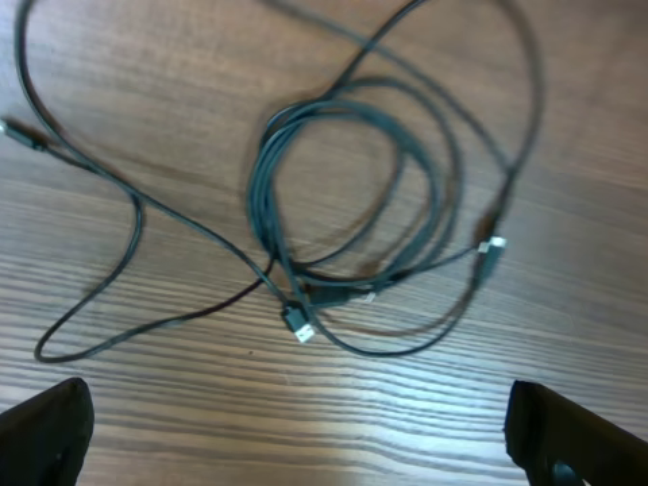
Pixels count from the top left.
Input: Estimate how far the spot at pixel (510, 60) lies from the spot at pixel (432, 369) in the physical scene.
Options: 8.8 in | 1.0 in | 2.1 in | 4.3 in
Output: 8.8 in
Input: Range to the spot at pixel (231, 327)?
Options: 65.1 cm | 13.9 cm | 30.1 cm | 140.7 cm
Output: 30.1 cm
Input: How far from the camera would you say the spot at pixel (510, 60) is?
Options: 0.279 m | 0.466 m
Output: 0.279 m
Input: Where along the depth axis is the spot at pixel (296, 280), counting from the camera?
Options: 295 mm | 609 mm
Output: 295 mm
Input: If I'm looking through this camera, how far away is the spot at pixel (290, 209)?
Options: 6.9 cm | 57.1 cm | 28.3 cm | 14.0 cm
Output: 28.3 cm
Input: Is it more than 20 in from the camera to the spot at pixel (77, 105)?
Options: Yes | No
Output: No
